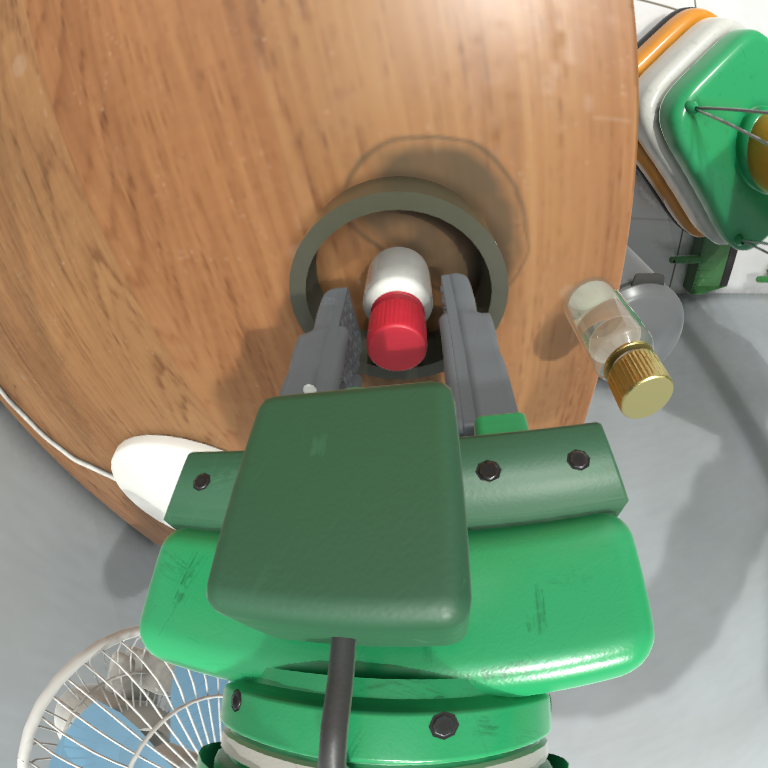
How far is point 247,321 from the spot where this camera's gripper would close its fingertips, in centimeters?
8.8

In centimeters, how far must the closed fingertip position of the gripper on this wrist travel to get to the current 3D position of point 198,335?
12.2

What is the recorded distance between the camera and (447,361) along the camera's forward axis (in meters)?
0.108

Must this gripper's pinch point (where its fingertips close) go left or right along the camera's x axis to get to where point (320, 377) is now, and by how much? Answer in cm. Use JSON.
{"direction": "left", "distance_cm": 2.5}

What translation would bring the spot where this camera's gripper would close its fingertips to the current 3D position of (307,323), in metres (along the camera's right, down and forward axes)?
(-0.040, 0.004, 0.009)

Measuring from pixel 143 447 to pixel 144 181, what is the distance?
0.210 meters

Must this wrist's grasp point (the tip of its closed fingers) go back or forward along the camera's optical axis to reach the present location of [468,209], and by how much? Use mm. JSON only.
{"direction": "back", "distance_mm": 23}

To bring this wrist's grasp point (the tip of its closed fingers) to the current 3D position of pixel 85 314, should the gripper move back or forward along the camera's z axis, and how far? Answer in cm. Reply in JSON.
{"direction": "forward", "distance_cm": 3.5}

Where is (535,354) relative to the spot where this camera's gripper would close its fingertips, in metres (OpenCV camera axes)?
(0.078, 0.014, 0.046)

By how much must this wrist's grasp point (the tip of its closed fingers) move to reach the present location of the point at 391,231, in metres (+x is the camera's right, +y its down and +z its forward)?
(-0.003, -0.035, 0.001)

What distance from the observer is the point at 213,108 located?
11.6 centimetres

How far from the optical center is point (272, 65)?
0.347ft

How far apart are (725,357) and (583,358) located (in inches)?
37.65

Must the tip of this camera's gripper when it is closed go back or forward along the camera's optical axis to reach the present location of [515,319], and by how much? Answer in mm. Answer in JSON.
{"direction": "forward", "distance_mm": 31}

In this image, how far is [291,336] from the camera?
200mm

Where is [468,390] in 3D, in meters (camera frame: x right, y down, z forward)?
(0.022, 0.002, 0.097)

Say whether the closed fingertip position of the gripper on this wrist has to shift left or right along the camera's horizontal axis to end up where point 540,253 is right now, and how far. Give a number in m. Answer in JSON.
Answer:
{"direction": "right", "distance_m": 0.066}

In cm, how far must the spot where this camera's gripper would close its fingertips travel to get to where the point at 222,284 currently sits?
9.3

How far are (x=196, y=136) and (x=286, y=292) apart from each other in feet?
0.287

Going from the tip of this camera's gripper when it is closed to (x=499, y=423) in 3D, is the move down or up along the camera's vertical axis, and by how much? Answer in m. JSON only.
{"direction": "down", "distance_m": 0.040}
